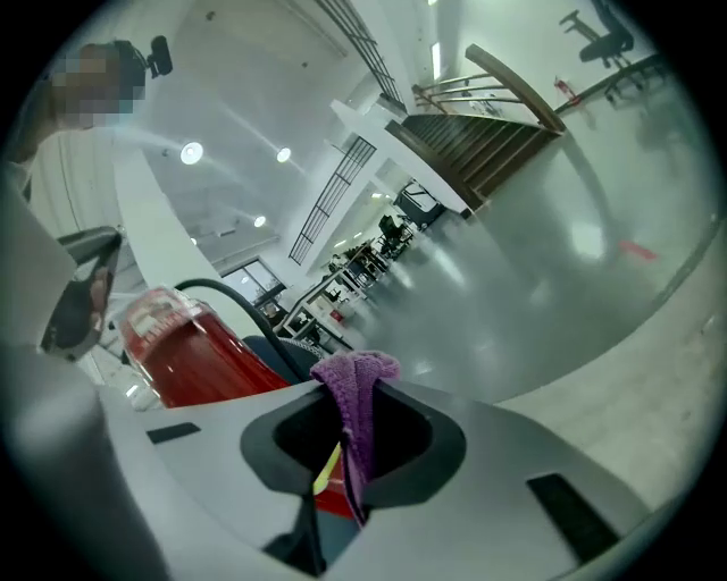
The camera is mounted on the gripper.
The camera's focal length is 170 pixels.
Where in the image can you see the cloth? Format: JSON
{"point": [354, 390]}

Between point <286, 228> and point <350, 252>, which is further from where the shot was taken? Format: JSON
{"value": "point <286, 228>"}

